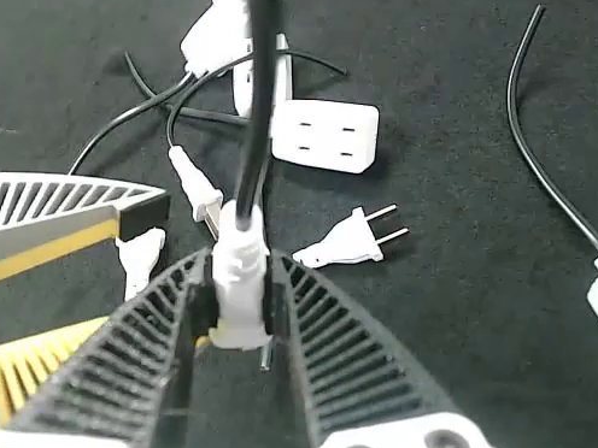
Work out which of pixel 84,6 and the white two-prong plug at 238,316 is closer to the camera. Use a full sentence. Between the white two-prong plug at 238,316 and pixel 84,6, the nearer to the camera turns out to be the white two-prong plug at 238,316.
